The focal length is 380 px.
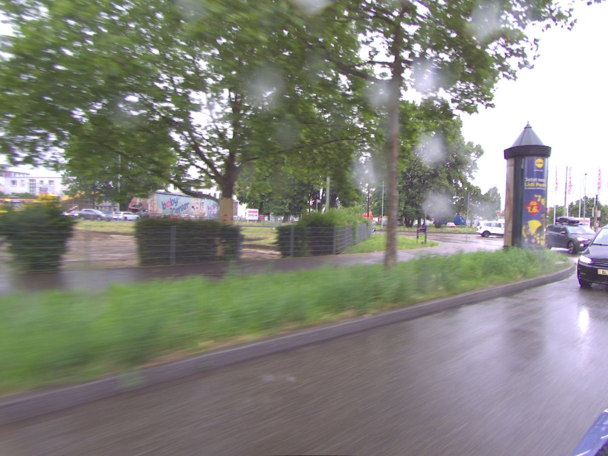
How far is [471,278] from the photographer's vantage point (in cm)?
896

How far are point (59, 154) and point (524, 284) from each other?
17276 millimetres

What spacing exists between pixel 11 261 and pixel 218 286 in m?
6.69

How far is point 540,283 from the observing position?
1002 centimetres

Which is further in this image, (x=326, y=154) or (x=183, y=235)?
(x=326, y=154)

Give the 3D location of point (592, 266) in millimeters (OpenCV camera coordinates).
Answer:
(7033, 905, 9007)

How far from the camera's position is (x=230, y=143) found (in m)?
12.9

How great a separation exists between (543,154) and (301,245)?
33.4 feet

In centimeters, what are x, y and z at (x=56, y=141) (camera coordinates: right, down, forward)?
(-915, -307, 1417)

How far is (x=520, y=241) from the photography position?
14.5 metres

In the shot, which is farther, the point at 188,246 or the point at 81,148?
the point at 188,246

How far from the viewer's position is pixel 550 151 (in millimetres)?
14171

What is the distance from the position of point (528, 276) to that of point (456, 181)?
67.1 m

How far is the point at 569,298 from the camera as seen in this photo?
7687 millimetres

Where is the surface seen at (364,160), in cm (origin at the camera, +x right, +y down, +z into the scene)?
(255, -271, 1561)

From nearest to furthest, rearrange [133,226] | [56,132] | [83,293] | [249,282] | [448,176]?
[83,293] < [249,282] < [133,226] < [56,132] < [448,176]

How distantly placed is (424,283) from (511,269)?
13.6 feet

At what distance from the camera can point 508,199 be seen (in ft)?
49.5

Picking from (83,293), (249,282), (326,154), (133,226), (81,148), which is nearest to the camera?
(83,293)

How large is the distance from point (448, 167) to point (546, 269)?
5633 centimetres

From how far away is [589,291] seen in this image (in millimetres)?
8723

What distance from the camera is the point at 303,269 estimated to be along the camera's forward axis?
10898 mm

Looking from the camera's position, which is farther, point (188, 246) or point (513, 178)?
point (513, 178)
